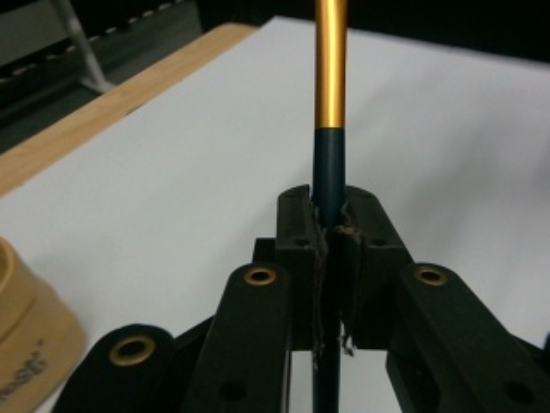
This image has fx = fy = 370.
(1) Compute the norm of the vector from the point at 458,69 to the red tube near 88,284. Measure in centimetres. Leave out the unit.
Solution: no red tube visible
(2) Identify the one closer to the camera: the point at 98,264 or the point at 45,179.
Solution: point at 98,264
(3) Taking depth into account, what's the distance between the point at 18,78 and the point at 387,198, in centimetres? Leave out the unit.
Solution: 207.8
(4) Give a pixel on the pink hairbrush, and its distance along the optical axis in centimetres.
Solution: no pink hairbrush in this image
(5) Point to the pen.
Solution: 330,104
